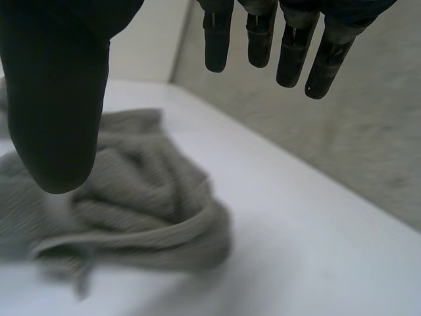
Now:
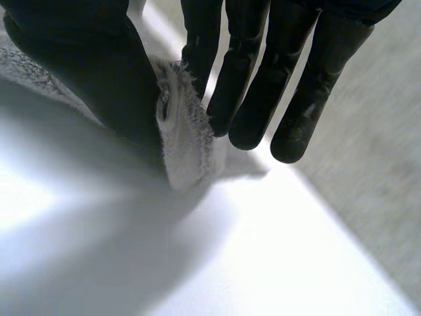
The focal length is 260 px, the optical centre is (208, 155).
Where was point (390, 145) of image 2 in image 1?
out of view
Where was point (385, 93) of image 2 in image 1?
out of view
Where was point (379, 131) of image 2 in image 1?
out of view
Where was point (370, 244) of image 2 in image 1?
out of view
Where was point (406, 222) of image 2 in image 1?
out of view
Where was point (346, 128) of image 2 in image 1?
out of view
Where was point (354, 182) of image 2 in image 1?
out of view
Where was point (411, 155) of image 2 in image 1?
out of view
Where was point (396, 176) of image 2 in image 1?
out of view
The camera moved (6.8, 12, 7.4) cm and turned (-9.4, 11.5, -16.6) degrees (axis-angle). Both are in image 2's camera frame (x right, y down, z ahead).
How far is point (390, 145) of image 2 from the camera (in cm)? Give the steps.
Same point in image 1: out of view, so can't triangulate
Estimated depth ≈ 48.9 cm
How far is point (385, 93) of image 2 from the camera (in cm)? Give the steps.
Same point in image 1: out of view, so can't triangulate
Estimated depth ≈ 48.5 cm
